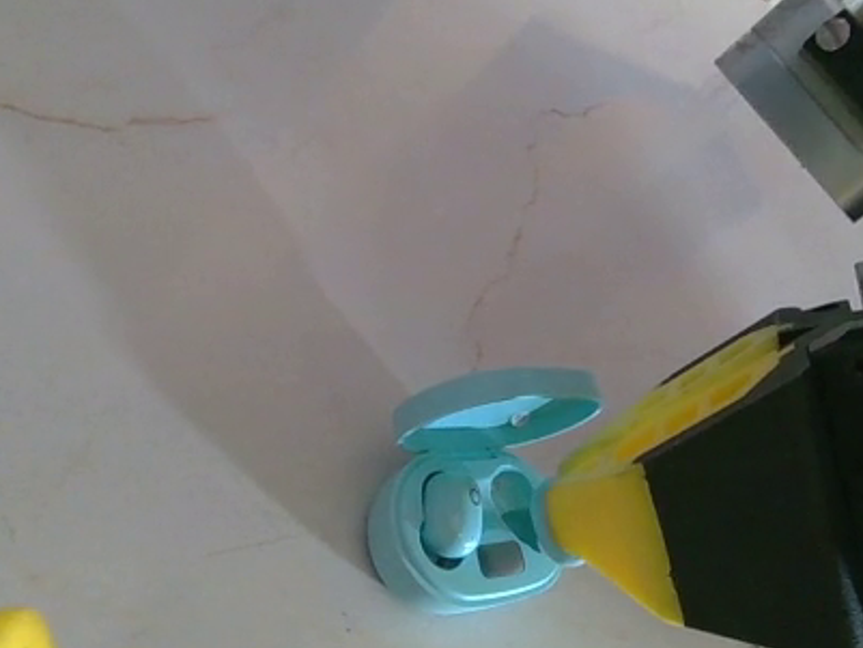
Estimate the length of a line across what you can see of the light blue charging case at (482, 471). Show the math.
Physical size ≈ 5.9 cm
Edges: (455, 611), (502, 371)
Size in pixels = √((502 - 455)² + (611 - 371)²) = 245 px
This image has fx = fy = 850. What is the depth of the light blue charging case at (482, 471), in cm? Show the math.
Depth = focal length · physical size / size in pixels = 850 · 5.9 / 245 = 20.5 cm
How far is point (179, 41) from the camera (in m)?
0.250
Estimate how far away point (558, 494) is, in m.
0.190
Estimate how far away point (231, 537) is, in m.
0.189
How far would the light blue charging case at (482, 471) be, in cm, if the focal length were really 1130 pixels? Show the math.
Depth = focal length · physical size / size in pixels = 1130 · 5.9 / 245 = 27.2 cm
